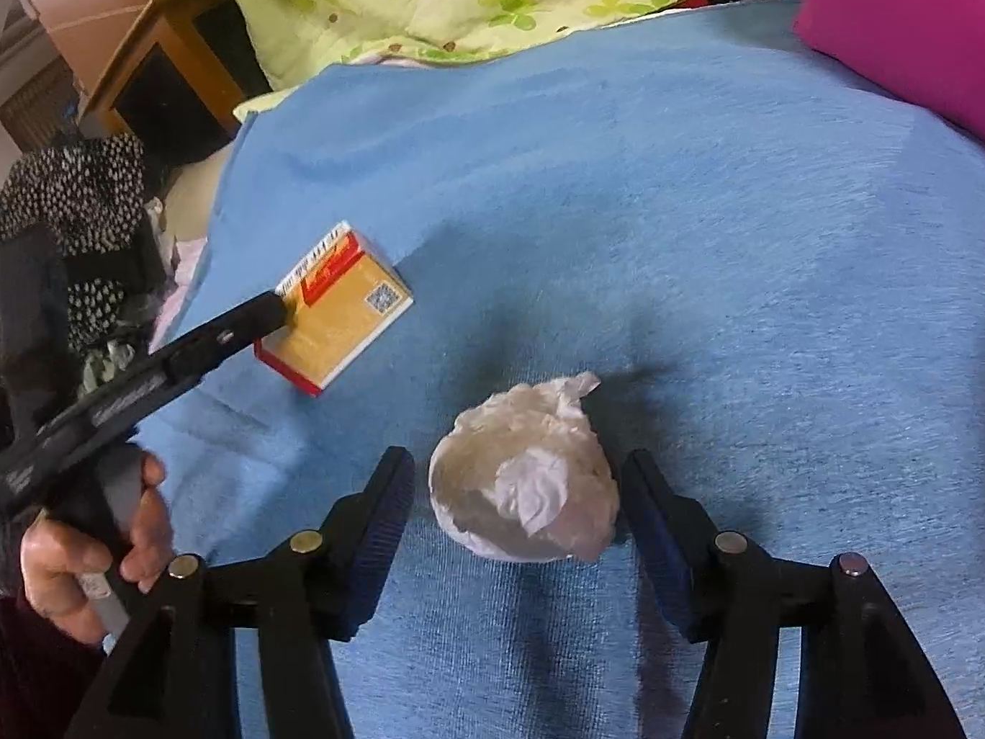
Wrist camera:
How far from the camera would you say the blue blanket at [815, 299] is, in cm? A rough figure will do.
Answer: 14 cm
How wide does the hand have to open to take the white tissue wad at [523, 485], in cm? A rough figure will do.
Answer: 5 cm
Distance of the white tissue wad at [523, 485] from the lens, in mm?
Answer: 108 mm
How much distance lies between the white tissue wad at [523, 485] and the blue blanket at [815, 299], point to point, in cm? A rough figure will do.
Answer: 13 cm
